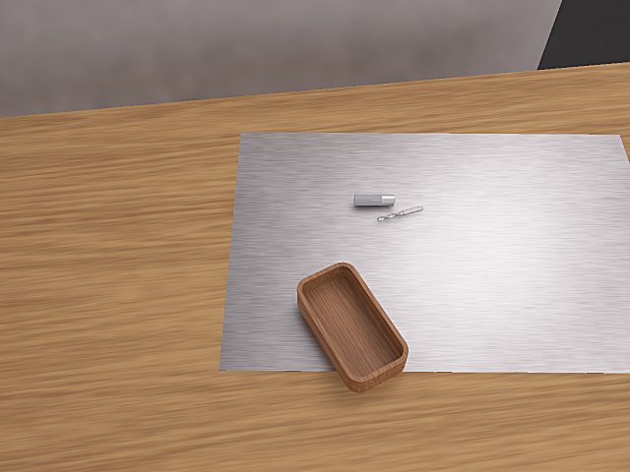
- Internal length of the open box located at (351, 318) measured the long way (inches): 5
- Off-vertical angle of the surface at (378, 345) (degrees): 90
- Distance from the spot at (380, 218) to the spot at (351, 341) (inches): 7
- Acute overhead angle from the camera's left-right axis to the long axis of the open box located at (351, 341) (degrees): 61
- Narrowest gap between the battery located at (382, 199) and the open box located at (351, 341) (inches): 4
